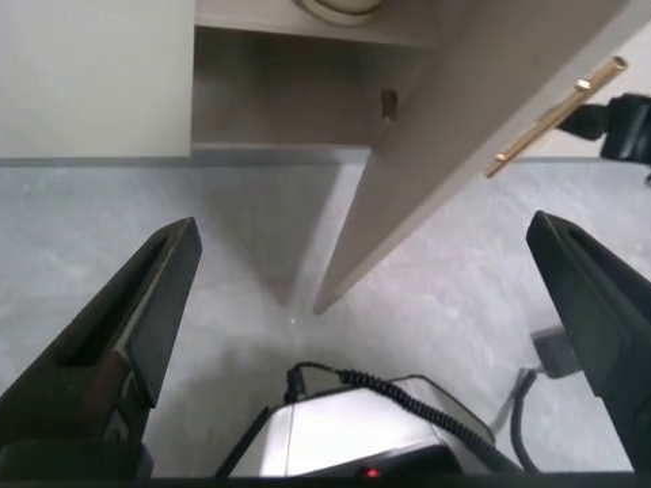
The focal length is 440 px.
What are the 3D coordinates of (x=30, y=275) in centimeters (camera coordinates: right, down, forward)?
(-52.1, 5.6, 78.7)

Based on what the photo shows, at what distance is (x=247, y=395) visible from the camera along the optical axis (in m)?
0.829

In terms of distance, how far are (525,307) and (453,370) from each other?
0.859ft

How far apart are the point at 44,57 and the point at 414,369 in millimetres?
825

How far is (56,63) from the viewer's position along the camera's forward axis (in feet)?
1.924

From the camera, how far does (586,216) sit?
1225 millimetres

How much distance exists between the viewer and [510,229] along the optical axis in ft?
3.724

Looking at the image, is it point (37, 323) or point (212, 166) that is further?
point (212, 166)

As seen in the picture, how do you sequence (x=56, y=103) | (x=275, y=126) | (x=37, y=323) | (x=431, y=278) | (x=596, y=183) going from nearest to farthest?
(x=56, y=103), (x=37, y=323), (x=275, y=126), (x=431, y=278), (x=596, y=183)

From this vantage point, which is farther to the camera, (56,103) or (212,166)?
(212,166)

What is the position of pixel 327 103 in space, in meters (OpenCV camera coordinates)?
(0.005, -0.298, 0.945)

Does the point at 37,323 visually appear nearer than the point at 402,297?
Yes

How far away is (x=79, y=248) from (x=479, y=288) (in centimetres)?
85.5

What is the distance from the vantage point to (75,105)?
0.664m

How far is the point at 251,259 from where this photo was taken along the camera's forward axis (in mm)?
916

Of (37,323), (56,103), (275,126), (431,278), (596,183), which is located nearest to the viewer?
(56,103)

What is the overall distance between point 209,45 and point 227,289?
19.63 inches

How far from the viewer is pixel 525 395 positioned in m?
0.965

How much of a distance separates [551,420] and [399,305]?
429mm

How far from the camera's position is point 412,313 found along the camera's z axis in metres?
0.974

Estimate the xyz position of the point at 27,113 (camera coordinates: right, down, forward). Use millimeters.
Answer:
(-440, -194, 660)

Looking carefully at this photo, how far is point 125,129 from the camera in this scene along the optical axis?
73.7 cm

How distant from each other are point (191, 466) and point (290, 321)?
12.26 inches
